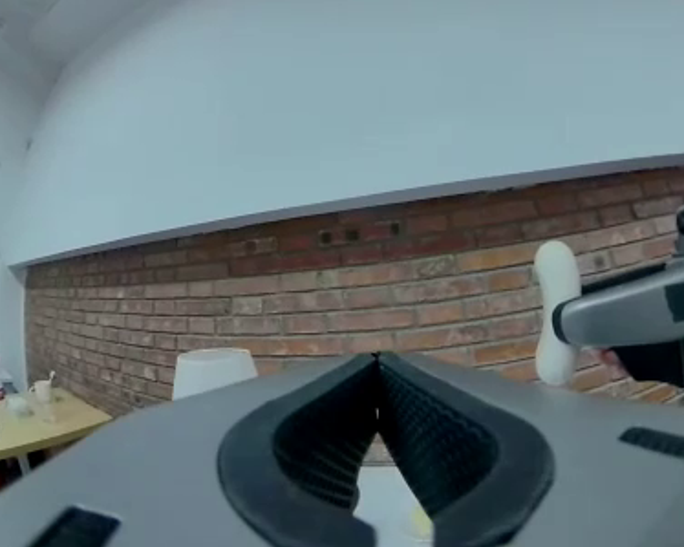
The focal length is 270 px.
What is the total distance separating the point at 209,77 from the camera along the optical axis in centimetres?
79.2

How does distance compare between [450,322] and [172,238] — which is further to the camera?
[172,238]

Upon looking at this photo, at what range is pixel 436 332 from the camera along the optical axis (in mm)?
669

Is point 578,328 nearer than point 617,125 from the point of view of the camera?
Yes

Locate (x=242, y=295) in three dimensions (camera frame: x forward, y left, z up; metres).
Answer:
(0.839, 0.304, -0.071)

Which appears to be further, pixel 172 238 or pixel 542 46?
pixel 172 238

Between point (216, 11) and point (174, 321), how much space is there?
1290 millimetres

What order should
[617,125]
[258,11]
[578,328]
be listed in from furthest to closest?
[258,11], [617,125], [578,328]

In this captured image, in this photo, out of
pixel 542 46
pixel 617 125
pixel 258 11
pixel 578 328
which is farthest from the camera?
pixel 258 11

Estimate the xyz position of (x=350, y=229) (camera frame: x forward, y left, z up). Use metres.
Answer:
(0.756, -0.022, 0.121)

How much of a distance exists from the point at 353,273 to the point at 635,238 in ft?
2.68

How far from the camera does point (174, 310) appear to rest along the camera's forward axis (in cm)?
91.6

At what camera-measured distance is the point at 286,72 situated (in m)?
0.70

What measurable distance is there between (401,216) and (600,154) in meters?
0.54

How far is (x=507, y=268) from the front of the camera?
0.63 meters

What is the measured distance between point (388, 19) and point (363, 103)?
349 millimetres

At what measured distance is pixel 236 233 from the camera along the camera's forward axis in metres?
0.86

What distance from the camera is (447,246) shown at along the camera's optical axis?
26.64 inches

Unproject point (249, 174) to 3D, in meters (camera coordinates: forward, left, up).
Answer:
(0.694, 0.251, 0.256)

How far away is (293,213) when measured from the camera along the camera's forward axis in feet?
2.27

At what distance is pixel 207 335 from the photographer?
0.86 meters

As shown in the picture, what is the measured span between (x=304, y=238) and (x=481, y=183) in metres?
0.50

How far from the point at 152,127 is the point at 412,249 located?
1.03 m
